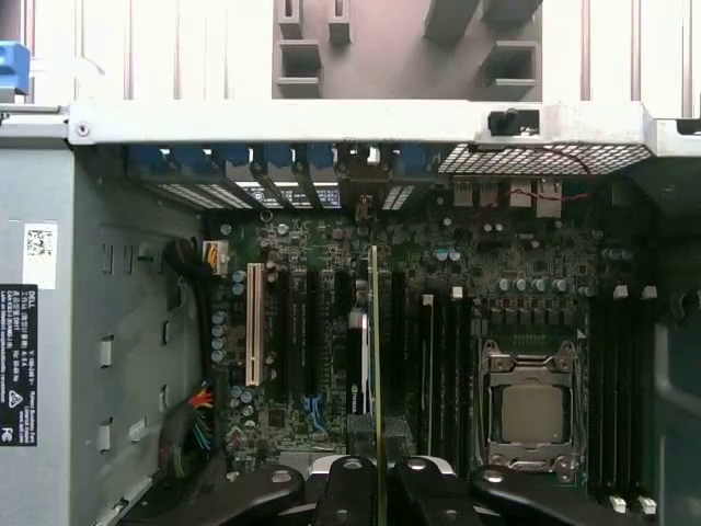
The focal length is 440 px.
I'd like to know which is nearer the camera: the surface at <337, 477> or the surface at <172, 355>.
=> surface at <337, 477>
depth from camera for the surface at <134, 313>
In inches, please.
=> 8.8
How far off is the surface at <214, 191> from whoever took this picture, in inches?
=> 9.5
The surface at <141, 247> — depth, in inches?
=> 9.0
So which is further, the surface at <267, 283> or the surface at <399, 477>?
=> surface at <267, 283>
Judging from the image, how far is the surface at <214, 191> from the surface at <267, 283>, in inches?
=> 3.6
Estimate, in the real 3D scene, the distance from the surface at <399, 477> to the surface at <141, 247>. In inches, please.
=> 7.1
